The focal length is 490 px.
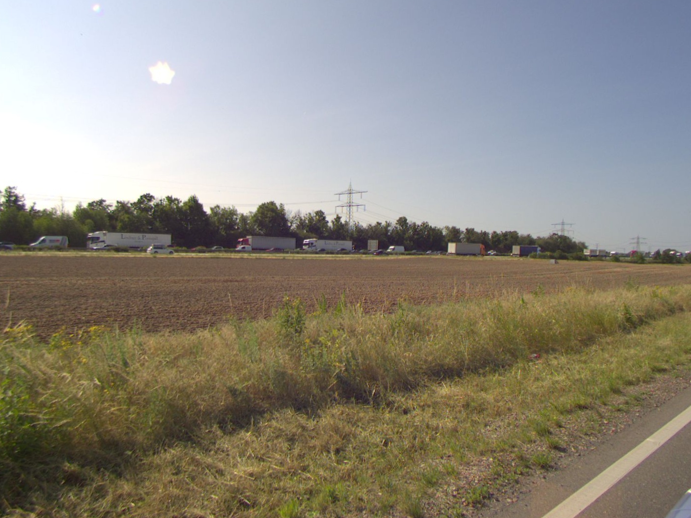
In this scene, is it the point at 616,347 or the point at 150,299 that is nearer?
the point at 616,347

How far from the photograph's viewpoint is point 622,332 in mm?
10606

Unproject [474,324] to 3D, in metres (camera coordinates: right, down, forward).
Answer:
(2.27, 1.11, 8.88)

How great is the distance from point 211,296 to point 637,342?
11.9 metres

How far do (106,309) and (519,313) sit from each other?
9551mm

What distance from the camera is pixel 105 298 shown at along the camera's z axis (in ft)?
47.4

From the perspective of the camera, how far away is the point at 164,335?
878cm

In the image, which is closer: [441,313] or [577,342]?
[577,342]

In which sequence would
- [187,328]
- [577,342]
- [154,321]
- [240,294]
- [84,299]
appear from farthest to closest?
[240,294] → [84,299] → [154,321] → [187,328] → [577,342]

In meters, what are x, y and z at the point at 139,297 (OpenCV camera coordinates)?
(-6.52, 1.17, 14.98)

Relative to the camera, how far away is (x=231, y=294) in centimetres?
1672

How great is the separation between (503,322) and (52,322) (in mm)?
8966

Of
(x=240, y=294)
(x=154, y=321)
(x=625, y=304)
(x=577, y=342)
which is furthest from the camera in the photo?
(x=240, y=294)

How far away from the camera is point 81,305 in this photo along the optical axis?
12.7 m

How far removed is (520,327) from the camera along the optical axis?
8.81 m

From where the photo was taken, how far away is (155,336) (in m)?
8.65

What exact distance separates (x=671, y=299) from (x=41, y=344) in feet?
52.8

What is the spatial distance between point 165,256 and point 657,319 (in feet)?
221

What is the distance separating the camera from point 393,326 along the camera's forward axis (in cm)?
792

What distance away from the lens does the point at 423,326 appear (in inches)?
332

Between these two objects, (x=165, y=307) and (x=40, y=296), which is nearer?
(x=165, y=307)

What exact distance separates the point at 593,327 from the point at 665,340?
4.28 ft

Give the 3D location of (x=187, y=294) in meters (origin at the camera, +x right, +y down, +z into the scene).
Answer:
(-5.54, 1.19, 16.77)
